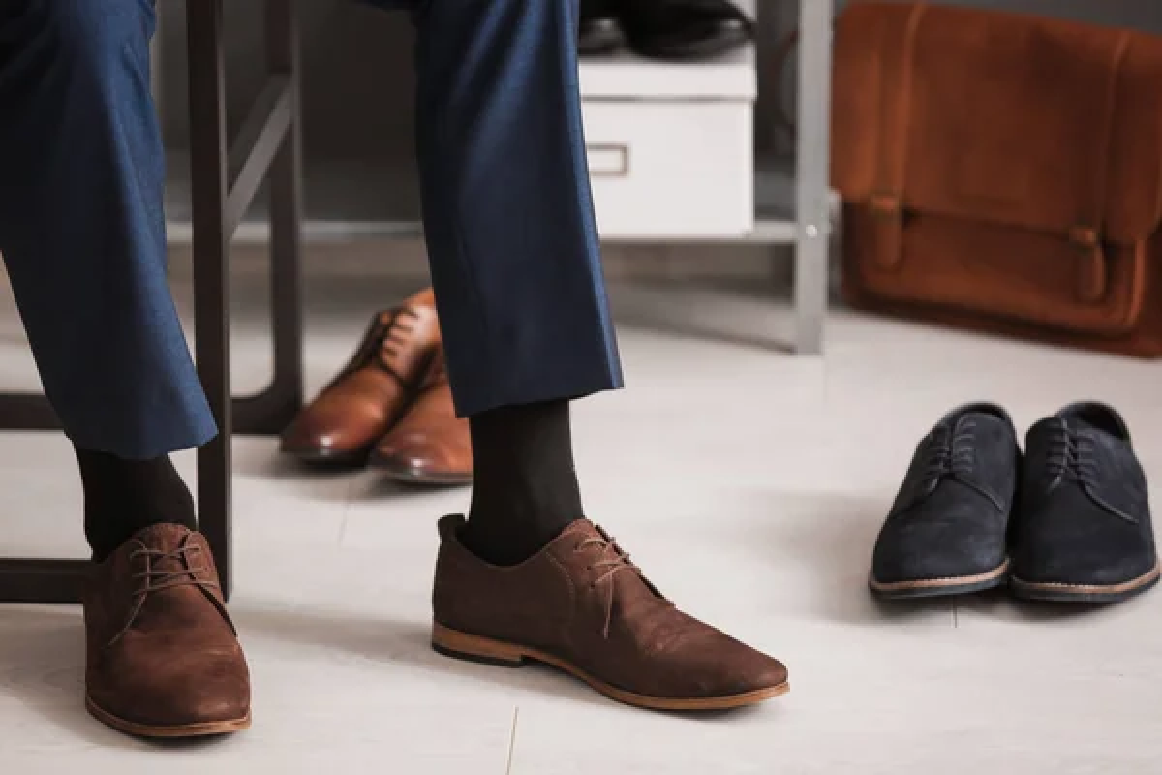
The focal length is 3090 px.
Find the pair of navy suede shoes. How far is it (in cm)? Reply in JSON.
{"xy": [1021, 512], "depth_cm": 244.1}
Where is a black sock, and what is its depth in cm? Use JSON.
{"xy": [521, 481], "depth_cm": 223.3}
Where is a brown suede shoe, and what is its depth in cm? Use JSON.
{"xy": [591, 626], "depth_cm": 221.3}
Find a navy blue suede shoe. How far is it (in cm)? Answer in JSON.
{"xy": [1083, 512], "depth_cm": 239.9}
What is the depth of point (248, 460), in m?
2.76
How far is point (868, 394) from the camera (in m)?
3.00
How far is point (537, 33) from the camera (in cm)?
217.4
